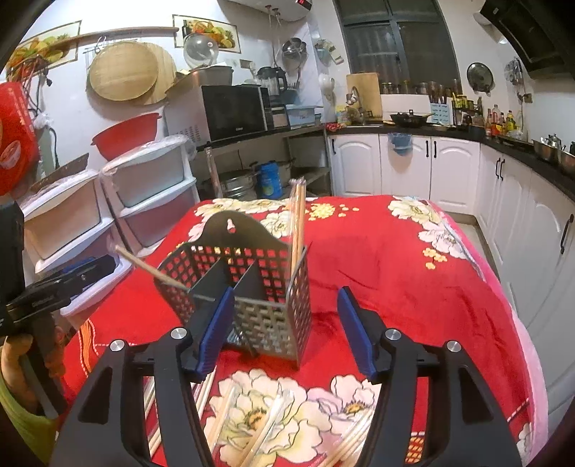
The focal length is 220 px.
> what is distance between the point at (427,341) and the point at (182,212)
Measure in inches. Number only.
33.3
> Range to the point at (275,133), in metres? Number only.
1.124
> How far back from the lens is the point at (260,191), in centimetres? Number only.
116.7
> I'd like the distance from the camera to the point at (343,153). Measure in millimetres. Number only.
1660
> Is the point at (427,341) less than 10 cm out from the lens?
Nope
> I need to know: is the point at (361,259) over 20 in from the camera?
Nope
